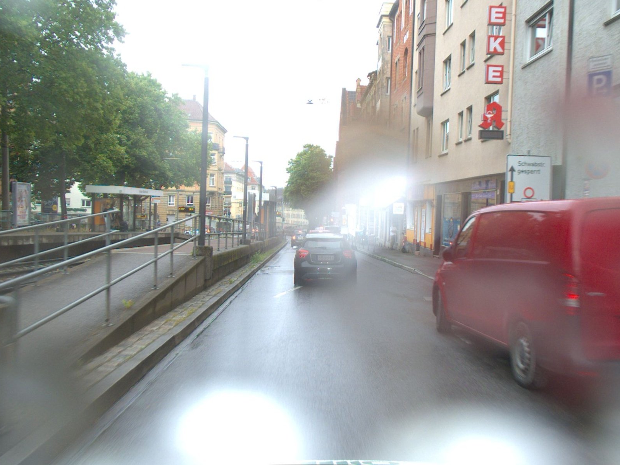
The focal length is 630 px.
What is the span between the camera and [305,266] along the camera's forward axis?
16629 mm

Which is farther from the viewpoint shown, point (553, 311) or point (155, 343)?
point (155, 343)

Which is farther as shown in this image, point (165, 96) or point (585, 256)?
point (165, 96)

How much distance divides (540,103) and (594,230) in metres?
13.4

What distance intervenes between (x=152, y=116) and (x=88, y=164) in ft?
51.2

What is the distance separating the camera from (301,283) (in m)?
16.8

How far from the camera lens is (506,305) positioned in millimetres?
6862

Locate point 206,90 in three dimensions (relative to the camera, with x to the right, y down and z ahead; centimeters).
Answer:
(-232, -302, 1400)

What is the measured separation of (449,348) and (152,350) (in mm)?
3637

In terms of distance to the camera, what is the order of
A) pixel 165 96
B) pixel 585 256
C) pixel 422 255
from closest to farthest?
pixel 585 256
pixel 422 255
pixel 165 96

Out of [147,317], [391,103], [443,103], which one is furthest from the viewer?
[391,103]

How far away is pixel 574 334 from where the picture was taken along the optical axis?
5.40 meters

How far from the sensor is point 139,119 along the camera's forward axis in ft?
202

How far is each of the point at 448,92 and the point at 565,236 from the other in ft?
78.6

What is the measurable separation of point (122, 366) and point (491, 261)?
4.25 metres

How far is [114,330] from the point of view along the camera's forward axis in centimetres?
706

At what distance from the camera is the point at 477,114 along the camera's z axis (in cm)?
2361

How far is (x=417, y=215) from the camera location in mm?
36128

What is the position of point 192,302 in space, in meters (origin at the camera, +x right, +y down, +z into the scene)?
(-2.17, 1.22, 11.61)

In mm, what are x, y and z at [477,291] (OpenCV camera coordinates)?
(2110, 709, 7853)

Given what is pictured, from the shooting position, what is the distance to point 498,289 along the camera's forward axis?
701 cm

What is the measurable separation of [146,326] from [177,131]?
201ft

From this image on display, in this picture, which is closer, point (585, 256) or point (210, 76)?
point (585, 256)
